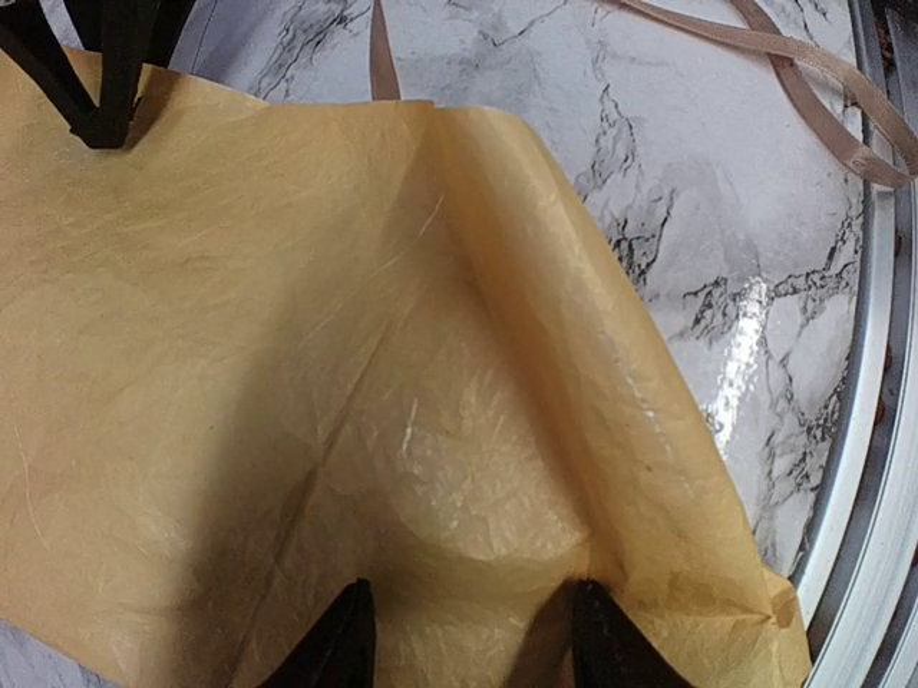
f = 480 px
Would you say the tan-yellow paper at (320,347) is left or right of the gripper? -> left
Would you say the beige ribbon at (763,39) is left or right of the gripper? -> right
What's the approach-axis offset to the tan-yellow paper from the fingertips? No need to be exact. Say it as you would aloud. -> four centimetres
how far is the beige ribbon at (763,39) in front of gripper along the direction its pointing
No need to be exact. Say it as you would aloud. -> nine centimetres
